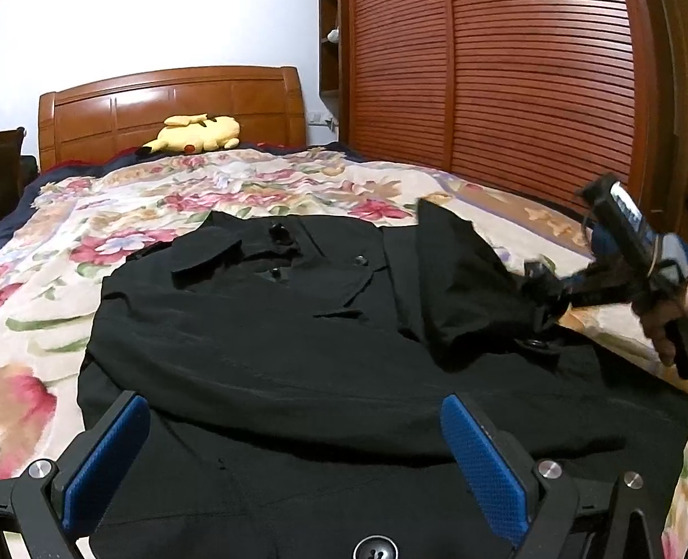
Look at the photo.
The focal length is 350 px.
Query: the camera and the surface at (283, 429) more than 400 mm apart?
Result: No
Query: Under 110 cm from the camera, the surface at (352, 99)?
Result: No
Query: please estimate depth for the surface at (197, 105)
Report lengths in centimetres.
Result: 143.7
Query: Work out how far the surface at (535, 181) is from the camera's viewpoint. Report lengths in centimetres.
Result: 84.2
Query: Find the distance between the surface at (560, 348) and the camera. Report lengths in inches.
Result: 11.5
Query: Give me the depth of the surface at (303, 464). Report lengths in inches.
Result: 7.2
